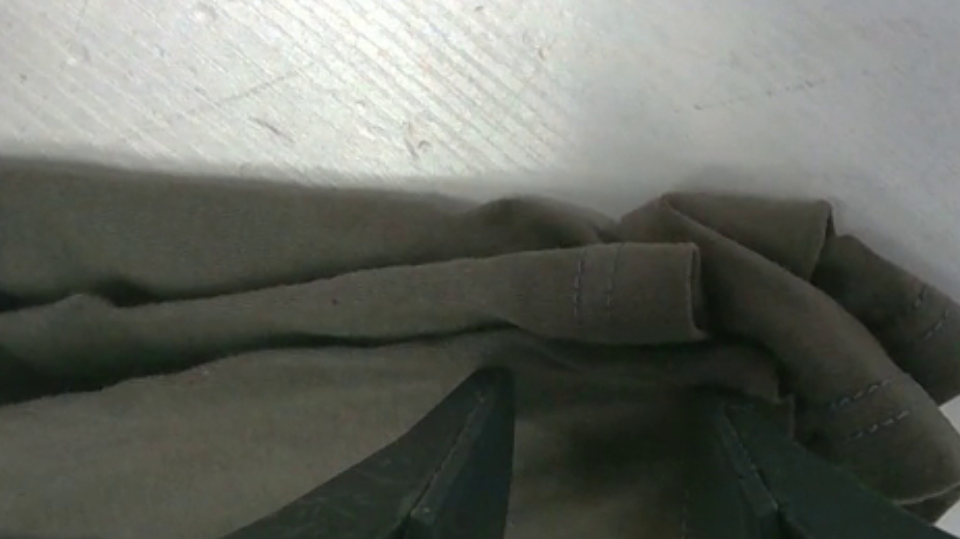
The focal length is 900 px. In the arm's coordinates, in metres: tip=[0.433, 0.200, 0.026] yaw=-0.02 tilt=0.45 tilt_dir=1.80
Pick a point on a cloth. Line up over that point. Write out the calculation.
Cloth: pixel (75, 353)
Where the gripper would land: (602, 363)
Gap right in the picture ~ -0.098 m
Gap up in the picture ~ -0.003 m
Picture right, in the arm's axes = (cos(yaw), sin(yaw)) = (cos(-0.02), sin(-0.02)) = (1.000, -0.020)
Picture up, in the arm's axes = (-sin(yaw), cos(yaw)) = (0.020, 1.000)
Move = gap right * picture right + gap up * picture up = -0.098 * (1.000, -0.020) + (-0.003) * (0.020, 1.000) = (-0.098, -0.001) m
New position = tip + move = (0.433, 0.200) + (-0.098, -0.001) = (0.335, 0.199) m
Length of the move = sqrt((-0.098)**2 + (-0.001)**2) = 0.098 m
Lined up before the move (within 0.02 m)? 0.098 >= 0.02, so no
